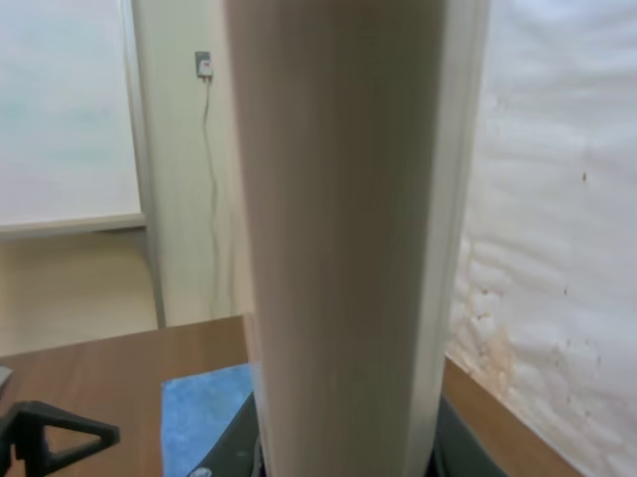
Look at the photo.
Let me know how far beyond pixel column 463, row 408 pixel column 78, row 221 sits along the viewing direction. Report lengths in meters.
0.720 m.
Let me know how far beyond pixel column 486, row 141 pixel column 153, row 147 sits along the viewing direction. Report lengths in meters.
0.736 m.
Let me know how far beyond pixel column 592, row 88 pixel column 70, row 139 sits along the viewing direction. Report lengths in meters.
0.825 m.
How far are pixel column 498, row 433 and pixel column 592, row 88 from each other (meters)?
0.544 m.
